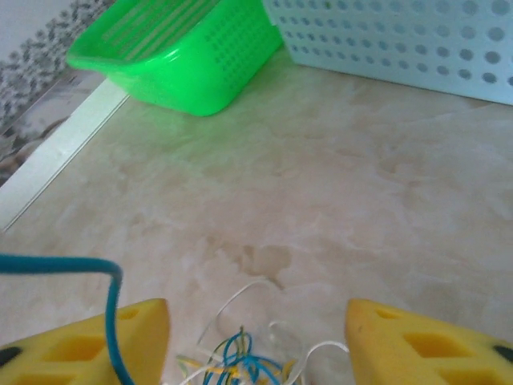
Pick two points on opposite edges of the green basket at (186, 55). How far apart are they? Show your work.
Physical size ≈ 23.6 cm
Opposite edges: (67, 58), (268, 58)
Apparent size = 268 - 67 = 201 px
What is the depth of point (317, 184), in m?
0.24
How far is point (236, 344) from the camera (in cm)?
19.3
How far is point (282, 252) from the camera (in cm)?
21.8
